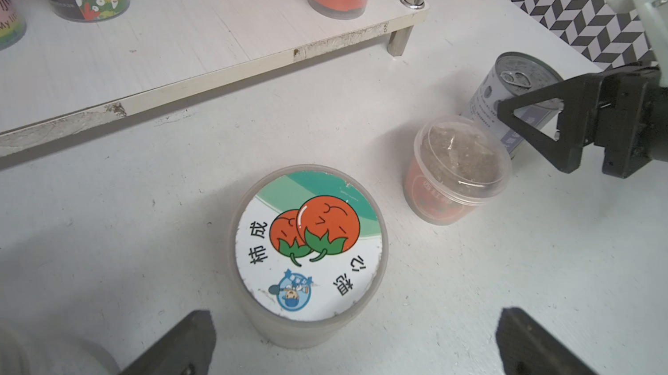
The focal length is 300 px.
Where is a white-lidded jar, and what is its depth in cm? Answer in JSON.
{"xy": [308, 231], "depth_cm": 15.6}
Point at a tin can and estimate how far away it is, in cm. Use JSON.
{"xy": [521, 74], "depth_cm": 28.5}
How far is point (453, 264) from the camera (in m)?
0.252
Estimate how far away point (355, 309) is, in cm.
13.9
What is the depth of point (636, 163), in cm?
20.4
